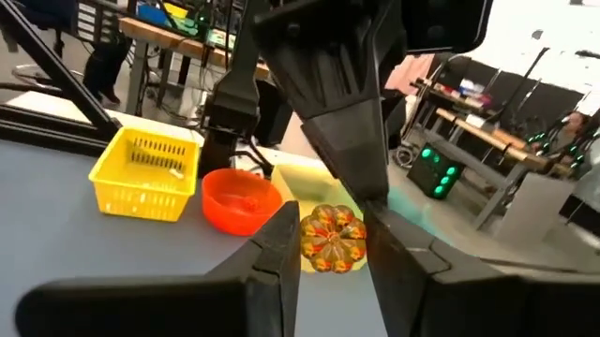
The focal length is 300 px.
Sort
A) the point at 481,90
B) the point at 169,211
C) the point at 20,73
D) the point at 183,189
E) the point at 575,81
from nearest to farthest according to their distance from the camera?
the point at 169,211 → the point at 183,189 → the point at 20,73 → the point at 575,81 → the point at 481,90

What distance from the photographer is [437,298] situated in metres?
0.056

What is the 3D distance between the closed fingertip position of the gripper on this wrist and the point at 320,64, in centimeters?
6.4

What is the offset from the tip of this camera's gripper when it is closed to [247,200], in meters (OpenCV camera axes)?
(-0.092, 0.037, 0.385)

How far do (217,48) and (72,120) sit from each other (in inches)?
48.33

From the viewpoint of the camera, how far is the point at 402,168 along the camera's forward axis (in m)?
3.653

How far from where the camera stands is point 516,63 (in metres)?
3.435

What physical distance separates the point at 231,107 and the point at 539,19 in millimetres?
4299

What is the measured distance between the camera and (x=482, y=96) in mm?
3452

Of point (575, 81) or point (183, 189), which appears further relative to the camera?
point (575, 81)

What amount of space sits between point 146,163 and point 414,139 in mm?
3966

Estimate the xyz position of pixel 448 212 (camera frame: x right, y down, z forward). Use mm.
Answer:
(1450, 441, 2942)

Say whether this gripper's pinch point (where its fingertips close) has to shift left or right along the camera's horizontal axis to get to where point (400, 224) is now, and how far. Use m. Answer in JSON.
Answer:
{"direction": "right", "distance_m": 0.018}

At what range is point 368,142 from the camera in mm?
115

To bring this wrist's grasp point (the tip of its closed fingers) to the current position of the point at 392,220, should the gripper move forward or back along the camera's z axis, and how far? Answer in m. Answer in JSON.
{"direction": "back", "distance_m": 0.022}

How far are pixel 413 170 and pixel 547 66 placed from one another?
1.763 meters

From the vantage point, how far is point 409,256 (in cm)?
6.7

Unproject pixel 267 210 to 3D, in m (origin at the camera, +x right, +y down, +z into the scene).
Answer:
(-0.048, 0.068, 0.474)

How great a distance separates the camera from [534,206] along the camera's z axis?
2715mm

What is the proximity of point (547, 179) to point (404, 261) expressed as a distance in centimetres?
330.3

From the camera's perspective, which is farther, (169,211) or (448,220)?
(448,220)

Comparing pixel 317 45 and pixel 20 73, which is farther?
pixel 20 73

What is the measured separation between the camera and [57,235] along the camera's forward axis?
1.044 feet

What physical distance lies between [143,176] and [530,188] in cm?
312.5

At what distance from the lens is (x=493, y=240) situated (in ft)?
8.967

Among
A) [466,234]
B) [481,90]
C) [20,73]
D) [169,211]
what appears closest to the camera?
[169,211]

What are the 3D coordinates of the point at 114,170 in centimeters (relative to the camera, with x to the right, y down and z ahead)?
(-24.7, 0.6, 40.7)
